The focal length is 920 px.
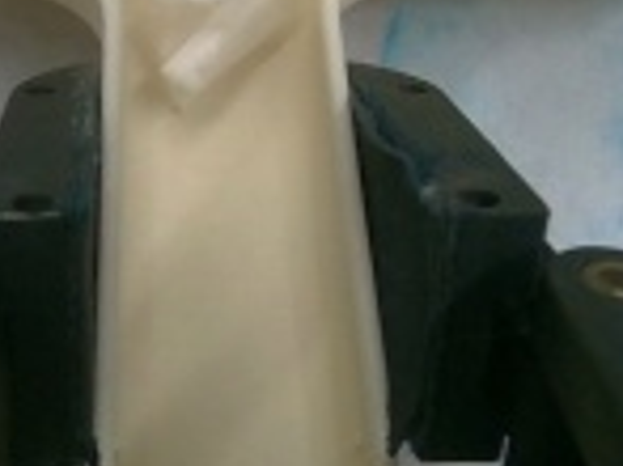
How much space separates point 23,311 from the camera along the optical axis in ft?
0.24

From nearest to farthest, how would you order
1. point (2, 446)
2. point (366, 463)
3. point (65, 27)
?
1. point (2, 446)
2. point (366, 463)
3. point (65, 27)

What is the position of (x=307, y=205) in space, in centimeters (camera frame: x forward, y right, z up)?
(9.7, -0.1, 0.3)

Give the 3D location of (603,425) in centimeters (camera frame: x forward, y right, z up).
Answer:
(6.5, 1.9, -1.3)

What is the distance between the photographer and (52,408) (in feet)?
0.25

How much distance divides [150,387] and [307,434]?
0.65 inches

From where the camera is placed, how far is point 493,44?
5.41 inches

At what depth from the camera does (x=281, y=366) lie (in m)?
0.09

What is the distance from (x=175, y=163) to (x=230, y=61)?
0.01m

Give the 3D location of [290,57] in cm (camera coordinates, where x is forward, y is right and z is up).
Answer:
(10.2, -0.3, 1.9)

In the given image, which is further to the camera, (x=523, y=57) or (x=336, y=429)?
(x=523, y=57)

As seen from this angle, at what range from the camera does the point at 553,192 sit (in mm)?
134

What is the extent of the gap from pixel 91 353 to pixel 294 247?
0.089ft

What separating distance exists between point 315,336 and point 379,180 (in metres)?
0.02

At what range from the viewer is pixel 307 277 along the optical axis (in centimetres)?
9.5

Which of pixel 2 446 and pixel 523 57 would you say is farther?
pixel 523 57

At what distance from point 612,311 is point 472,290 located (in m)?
0.01

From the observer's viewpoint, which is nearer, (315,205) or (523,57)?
(315,205)

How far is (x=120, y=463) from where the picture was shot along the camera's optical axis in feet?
0.30

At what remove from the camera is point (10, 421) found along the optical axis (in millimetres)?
75

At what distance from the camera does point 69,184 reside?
77 mm

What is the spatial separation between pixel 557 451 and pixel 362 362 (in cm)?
2.0

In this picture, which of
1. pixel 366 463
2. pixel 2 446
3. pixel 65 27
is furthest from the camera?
pixel 65 27
